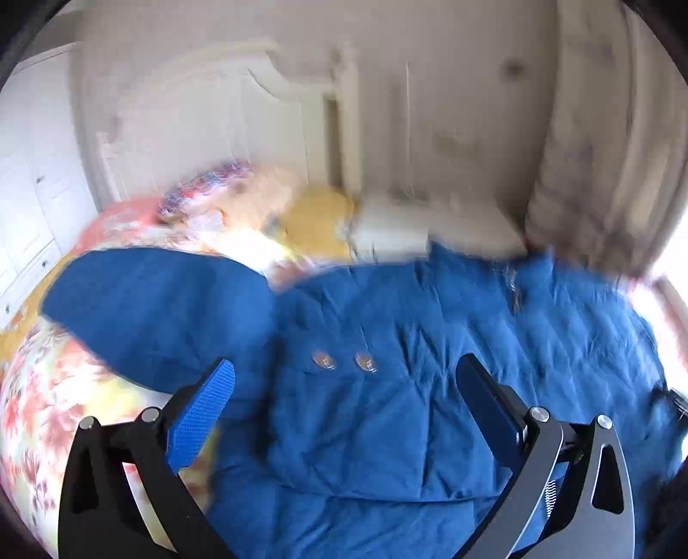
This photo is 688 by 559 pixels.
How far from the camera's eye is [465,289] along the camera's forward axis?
0.871 ft

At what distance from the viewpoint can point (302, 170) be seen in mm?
935

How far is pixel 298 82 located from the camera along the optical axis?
716mm

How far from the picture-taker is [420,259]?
318 millimetres

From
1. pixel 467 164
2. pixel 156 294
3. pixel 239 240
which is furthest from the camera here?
pixel 467 164

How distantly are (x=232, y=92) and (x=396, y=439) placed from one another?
1.127m

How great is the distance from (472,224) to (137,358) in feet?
2.698

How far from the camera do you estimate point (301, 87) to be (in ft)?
2.385

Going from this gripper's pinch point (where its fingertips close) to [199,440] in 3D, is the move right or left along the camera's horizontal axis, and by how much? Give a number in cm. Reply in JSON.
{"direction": "left", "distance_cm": 5.0}

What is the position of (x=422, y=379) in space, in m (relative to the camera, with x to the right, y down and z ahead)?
(0.062, 0.076, 0.198)

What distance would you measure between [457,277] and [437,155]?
75.8cm

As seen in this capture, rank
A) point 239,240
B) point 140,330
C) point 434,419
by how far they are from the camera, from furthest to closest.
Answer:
point 239,240
point 140,330
point 434,419

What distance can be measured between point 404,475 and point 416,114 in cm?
97.2

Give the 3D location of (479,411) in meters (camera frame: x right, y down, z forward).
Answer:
(0.049, 0.046, 0.080)

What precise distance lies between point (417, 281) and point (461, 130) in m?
0.805

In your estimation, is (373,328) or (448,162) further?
(448,162)

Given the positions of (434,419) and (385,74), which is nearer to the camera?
(434,419)

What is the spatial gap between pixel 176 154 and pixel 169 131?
0.123 metres

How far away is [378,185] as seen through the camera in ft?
3.102

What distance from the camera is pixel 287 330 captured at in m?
0.238

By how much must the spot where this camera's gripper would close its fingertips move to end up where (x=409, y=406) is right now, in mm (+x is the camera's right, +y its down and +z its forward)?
(49, 58, 51)

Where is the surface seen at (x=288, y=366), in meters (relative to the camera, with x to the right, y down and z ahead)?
(-0.046, 0.066, 0.203)

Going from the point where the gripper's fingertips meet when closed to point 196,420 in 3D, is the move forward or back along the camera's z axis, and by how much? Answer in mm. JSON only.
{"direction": "back", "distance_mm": 60}

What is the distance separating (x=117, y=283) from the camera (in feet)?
0.761

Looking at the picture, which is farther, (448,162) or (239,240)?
(448,162)

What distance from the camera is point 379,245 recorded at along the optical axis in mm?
678

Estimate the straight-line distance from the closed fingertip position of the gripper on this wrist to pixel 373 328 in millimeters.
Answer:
111
